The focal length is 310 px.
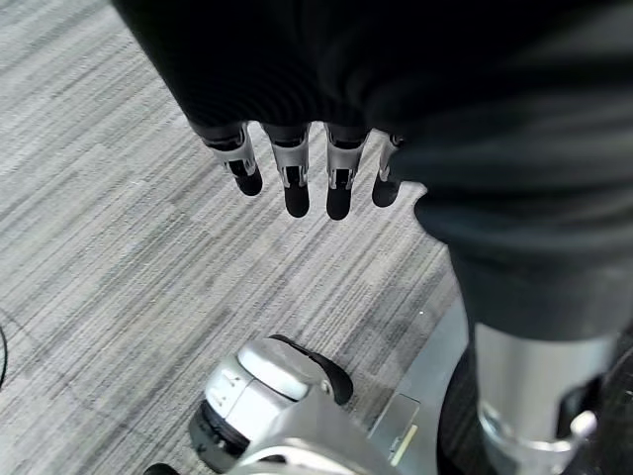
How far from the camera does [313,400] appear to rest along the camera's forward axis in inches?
7.81

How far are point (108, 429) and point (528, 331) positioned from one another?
0.636 metres

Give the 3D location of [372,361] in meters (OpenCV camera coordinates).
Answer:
(0.093, 0.200, 0.582)

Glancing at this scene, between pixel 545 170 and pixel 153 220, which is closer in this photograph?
pixel 545 170

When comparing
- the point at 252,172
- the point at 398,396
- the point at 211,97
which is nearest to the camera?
the point at 211,97

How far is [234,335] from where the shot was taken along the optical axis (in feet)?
1.819

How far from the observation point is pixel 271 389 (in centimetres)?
23.7

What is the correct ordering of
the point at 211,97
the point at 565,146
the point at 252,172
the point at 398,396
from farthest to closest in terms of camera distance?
the point at 398,396 > the point at 252,172 > the point at 211,97 > the point at 565,146

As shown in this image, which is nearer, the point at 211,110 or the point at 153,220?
the point at 211,110

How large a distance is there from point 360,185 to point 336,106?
0.612 m

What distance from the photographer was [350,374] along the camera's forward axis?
57.0 centimetres

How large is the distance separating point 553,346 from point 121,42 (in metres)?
0.918

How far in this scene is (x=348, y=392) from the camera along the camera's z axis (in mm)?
533

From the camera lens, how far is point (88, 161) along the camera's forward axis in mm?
602

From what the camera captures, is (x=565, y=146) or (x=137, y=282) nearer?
(x=565, y=146)

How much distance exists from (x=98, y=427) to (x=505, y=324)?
63.9cm

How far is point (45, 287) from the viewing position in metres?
0.538

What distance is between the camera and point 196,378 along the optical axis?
1.738 ft

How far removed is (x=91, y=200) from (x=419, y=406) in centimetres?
67.7

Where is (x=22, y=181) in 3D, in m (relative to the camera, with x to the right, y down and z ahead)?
(-0.562, -0.138, 0.575)

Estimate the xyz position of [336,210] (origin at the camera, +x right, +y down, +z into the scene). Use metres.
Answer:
(0.009, -0.029, 0.200)

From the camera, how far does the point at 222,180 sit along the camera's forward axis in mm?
629

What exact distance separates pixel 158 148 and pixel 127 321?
34.0cm
